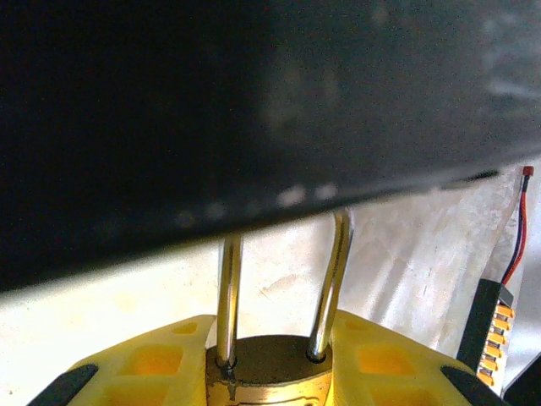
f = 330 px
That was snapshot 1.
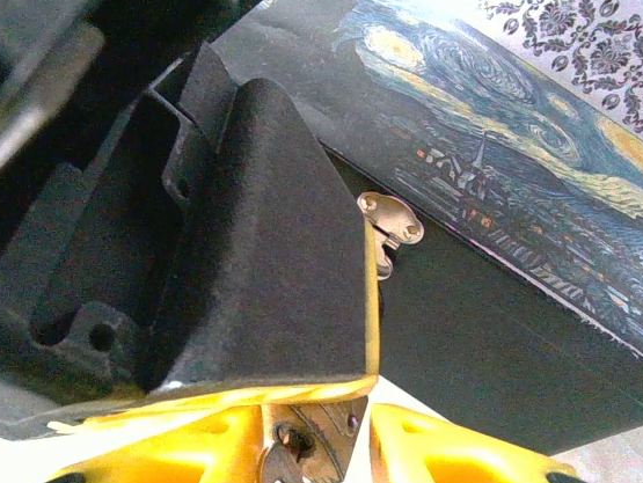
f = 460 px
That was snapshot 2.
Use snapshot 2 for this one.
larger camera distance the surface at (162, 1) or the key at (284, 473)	The key at (284, 473).
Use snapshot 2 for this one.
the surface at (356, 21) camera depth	20.1 cm.
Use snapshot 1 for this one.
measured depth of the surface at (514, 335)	52.6 cm.
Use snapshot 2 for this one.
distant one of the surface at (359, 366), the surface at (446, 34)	The surface at (446, 34).
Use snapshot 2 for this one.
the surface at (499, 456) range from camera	6.8 cm.
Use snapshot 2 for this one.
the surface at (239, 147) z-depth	7.2 cm.
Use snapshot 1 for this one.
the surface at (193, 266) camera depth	11.6 cm.
